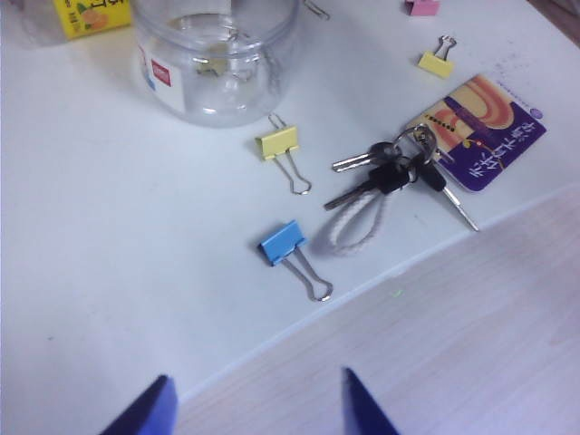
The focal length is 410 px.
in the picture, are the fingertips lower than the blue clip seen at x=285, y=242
yep

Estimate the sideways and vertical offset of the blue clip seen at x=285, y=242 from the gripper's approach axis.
right: 1 millimetre, then down: 47 millimetres

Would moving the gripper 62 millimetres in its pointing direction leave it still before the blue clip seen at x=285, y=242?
yep

